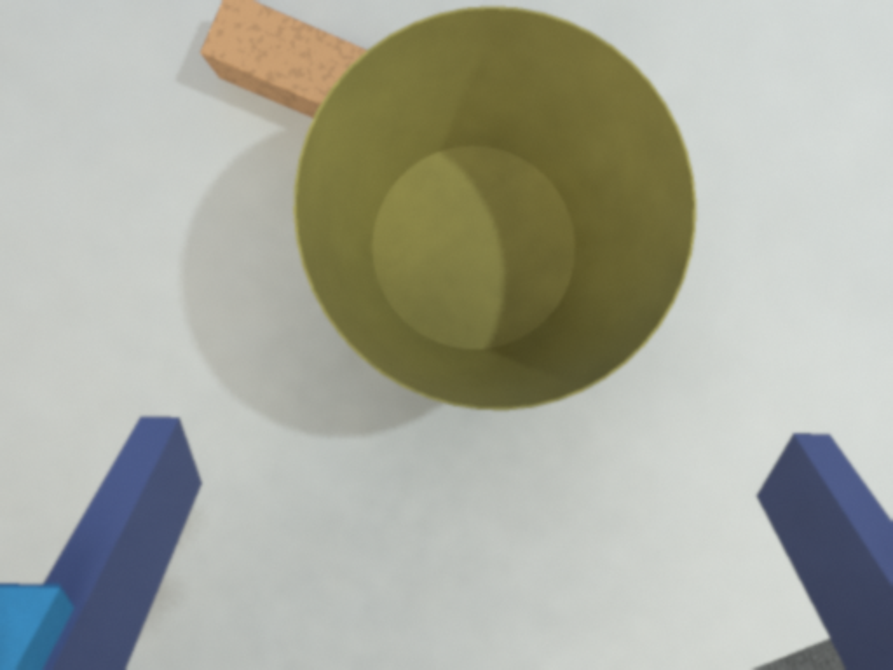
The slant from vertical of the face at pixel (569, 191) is 18 deg.
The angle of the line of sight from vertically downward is 3 deg.
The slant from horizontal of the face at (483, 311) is 0 deg.
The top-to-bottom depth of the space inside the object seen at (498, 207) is 4 inches.
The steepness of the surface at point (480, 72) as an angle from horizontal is 78 deg.
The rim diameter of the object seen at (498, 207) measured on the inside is 6 inches.
